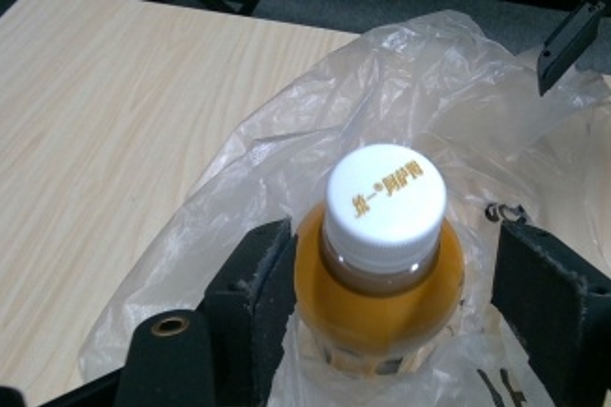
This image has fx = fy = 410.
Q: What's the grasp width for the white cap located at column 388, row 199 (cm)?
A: About 2.7 cm.
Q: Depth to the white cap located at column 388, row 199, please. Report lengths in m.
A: About 0.092 m.
